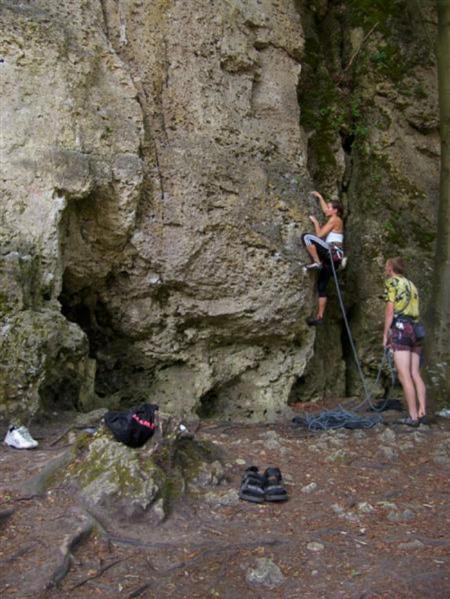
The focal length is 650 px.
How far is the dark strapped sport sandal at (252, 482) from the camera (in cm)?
473.4
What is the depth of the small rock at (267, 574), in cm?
372.1
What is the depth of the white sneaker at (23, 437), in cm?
575.4
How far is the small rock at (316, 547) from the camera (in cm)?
409.4
